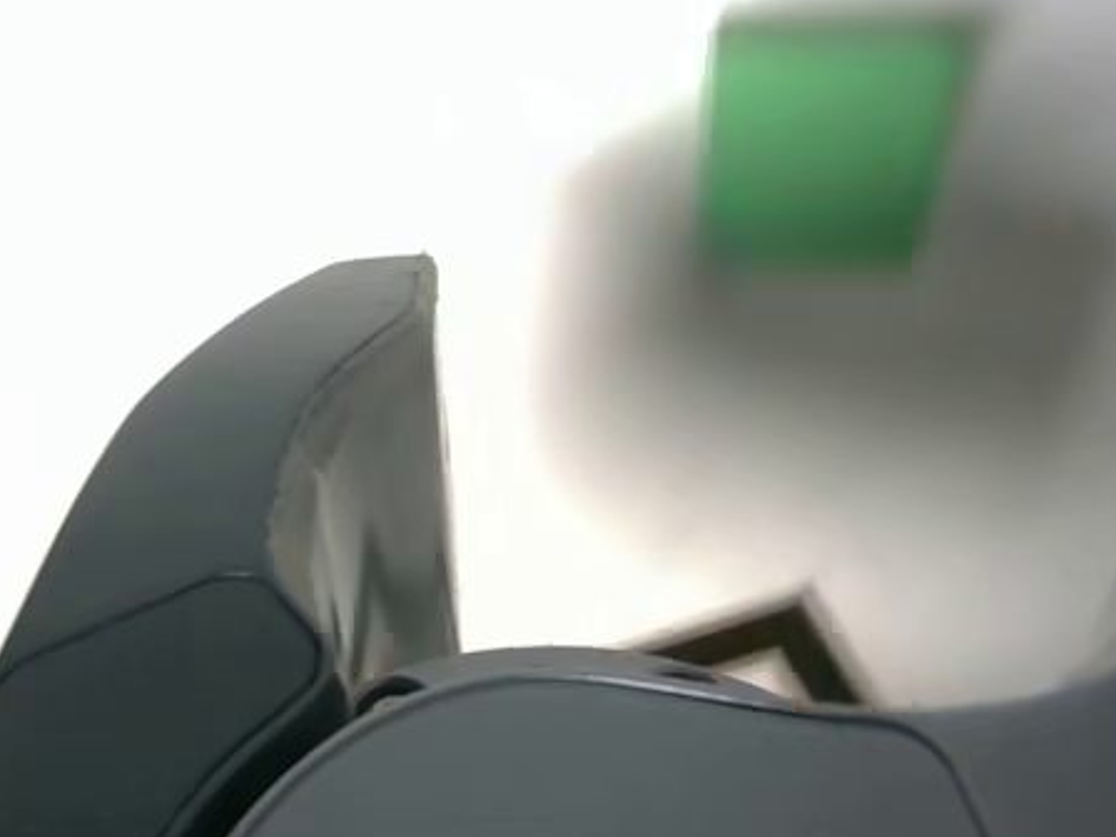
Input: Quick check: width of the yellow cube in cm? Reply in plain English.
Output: I don't see any yellow cube in this image.
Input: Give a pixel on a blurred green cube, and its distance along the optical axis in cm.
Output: x=835, y=140, 20.4 centimeters
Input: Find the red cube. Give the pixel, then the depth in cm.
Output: The camera can't see the red cube from here.
